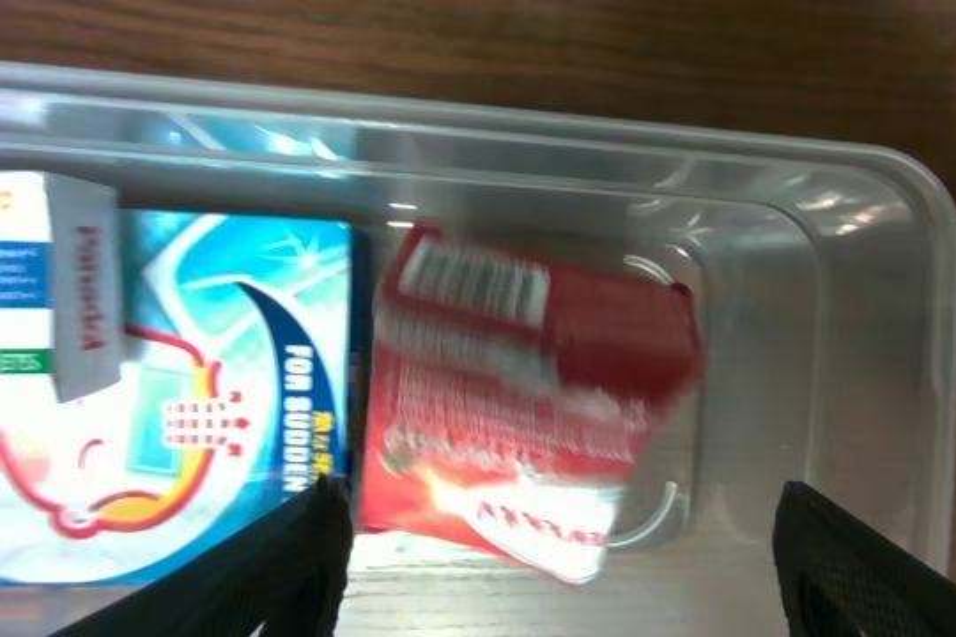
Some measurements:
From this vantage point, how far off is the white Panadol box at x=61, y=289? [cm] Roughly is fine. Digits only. 13
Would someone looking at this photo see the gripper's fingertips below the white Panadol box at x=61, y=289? yes
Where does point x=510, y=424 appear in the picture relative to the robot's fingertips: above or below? above
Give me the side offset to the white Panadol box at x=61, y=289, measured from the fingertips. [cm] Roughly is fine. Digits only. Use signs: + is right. -11
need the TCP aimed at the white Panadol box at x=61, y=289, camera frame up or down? up
